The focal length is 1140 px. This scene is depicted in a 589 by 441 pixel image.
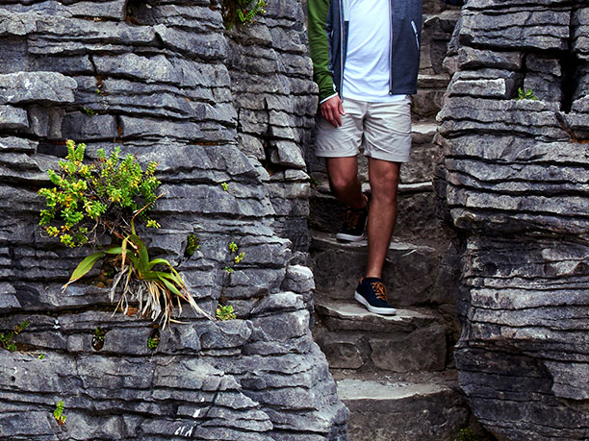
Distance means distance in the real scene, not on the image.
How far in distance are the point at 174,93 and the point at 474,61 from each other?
1.93 meters

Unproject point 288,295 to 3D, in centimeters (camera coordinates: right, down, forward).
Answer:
(-6, 38, 605)

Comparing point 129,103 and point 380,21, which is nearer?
point 129,103

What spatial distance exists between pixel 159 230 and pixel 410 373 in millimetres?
2329

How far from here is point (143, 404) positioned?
5490mm

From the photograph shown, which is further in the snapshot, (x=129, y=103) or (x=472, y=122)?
(x=472, y=122)

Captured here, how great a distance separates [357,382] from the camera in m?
7.19

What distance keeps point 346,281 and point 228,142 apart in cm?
184

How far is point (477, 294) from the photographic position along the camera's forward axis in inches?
269

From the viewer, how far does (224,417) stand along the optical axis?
18.3 ft

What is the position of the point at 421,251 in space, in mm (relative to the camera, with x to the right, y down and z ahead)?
(709, 178, 7528)

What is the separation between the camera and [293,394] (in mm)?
5824

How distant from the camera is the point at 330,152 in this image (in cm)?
727

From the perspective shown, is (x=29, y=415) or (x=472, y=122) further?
(x=472, y=122)

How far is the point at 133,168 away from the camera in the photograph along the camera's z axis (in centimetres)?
547

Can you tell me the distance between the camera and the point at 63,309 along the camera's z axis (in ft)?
18.1

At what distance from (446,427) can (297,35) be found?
2461 millimetres

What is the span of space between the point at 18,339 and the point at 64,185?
2.62 ft

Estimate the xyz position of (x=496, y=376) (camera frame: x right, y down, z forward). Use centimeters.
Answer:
(104, 85, 698)

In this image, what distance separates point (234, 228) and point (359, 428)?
65.5 inches

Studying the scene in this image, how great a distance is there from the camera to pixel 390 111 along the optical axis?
7.10m
